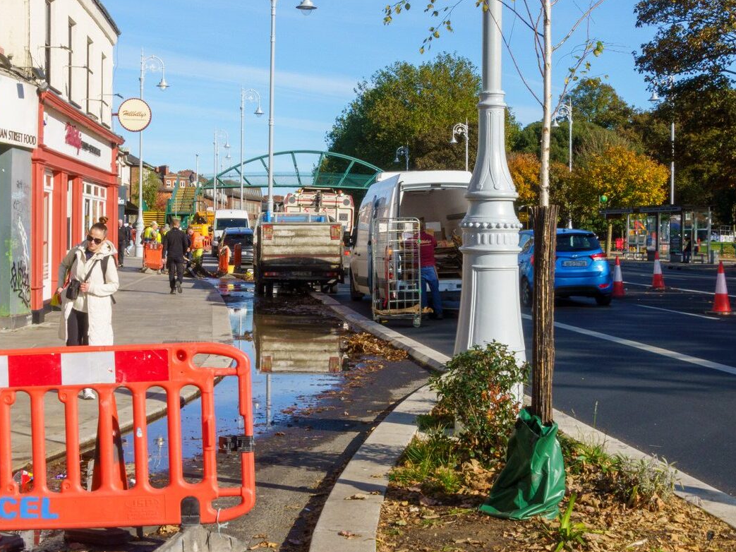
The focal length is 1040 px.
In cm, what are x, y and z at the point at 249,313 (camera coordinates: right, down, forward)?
(-240, 77, 2113)

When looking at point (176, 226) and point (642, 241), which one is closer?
point (176, 226)

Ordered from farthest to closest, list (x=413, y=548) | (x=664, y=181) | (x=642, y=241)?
(x=664, y=181)
(x=642, y=241)
(x=413, y=548)

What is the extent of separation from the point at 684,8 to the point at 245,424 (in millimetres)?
38808

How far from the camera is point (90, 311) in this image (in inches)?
383

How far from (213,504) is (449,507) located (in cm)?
138

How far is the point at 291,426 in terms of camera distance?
8753mm

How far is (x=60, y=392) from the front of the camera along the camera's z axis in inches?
202

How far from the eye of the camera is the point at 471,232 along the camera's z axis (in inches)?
291

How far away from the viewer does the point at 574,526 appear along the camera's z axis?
5308mm

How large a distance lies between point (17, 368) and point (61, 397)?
31 centimetres

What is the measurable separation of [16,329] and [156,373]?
39.5ft

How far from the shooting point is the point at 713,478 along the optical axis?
265 inches

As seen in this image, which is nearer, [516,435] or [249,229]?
[516,435]

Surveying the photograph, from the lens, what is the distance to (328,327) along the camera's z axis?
18.4 metres

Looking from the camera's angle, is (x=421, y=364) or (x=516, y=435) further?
(x=421, y=364)

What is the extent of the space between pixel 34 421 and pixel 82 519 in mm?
535

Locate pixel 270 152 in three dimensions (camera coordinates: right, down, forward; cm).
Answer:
(-423, -535, 4535)

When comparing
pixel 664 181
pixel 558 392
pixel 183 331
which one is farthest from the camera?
pixel 664 181

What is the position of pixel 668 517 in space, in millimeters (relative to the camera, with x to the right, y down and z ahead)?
(1591, 1280, 5552)

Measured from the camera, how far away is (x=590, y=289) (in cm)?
2129

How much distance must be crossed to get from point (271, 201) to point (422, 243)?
81.8 ft

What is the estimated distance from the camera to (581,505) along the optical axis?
576cm
